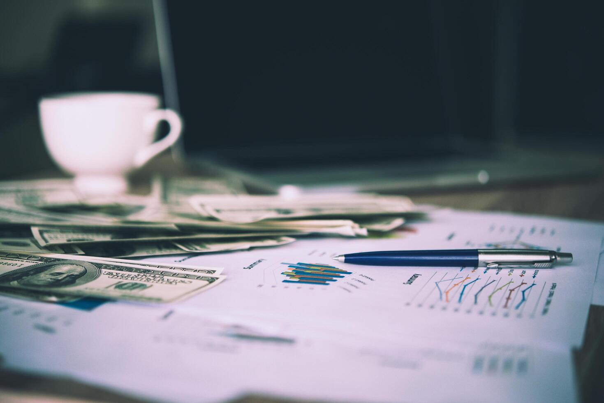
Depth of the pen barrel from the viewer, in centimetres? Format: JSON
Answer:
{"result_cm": 36.9}
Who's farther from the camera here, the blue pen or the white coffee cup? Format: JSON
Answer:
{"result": "white coffee cup"}
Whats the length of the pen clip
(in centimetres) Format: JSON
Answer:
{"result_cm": 3.5}
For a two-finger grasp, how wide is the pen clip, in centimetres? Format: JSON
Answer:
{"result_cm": 0.4}
